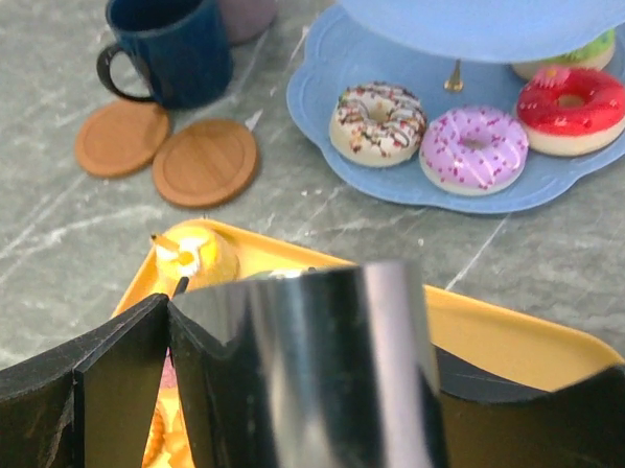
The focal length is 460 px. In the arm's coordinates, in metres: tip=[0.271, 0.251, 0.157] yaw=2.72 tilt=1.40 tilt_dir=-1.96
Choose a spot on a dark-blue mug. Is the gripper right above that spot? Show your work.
Dark-blue mug: pixel (170, 36)
Going straight down, the gripper lands at: (316, 400)
Offset right in the picture ≈ -0.089 m
Offset up in the picture ≈ 0.254 m
Picture right, in the arm's axes = (cos(yaw), sin(yaw)) = (cos(2.72), sin(2.72)) = (-0.912, 0.409)
Picture up, in the arm's axes = (-sin(yaw), cos(yaw)) = (-0.409, -0.912)
Move = offset right × picture right + offset up × picture up = -0.089 × (-0.912, 0.409) + 0.254 × (-0.409, -0.912) = (-0.023, -0.268) m
New position = tip + move = (0.271, 0.251) + (-0.023, -0.268) = (0.248, -0.017) m
Length of the move = √((-0.023)² + (-0.268)²) = 0.269 m
Lined up (within 0.02 m)? 0.269 ≥ 0.02, so no
